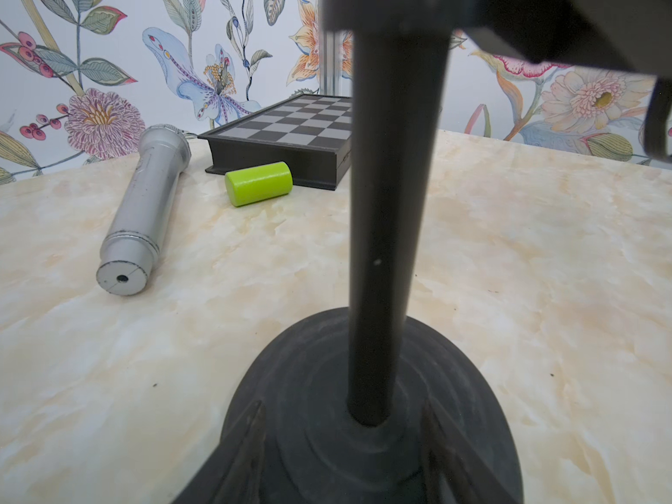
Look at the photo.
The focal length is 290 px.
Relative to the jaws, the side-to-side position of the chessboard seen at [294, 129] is 6.2 centimetres to the left.
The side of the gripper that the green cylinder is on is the left.
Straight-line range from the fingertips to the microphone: 22.1 centimetres.
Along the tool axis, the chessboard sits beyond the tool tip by 31.8 centimetres.
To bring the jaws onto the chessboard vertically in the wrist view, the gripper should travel 5.3 centimetres up.
